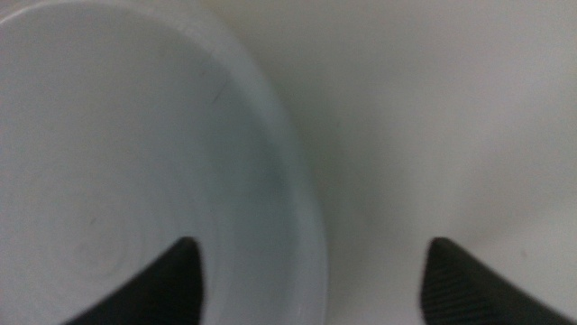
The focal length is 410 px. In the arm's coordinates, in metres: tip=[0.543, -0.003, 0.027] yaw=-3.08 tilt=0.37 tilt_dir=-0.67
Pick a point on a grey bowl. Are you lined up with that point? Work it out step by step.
Grey bowl: at (118, 162)
Where the gripper would land: (332, 236)
Error right in the picture ≈ -0.088 m
Error up in the picture ≈ 0.025 m
Picture right, in the arm's axes = (cos(yaw), sin(yaw)) = (cos(-3.08), sin(-3.08)) = (-0.998, -0.062)
Picture up, in the arm's axes = (-sin(yaw), cos(yaw)) = (0.062, -0.998)
Move = error right × picture right + error up × picture up = -0.088 × (-0.998, -0.062) + 0.025 × (0.062, -0.998) = (0.089, -0.019) m
New position = tip + move = (0.543, -0.003) + (0.089, -0.019) = (0.632, -0.022) m
Distance to move = √(0.089² + (-0.019)²) = 0.091 m
Lined up (within 0.02 m)? 0.091 ≥ 0.02, so no
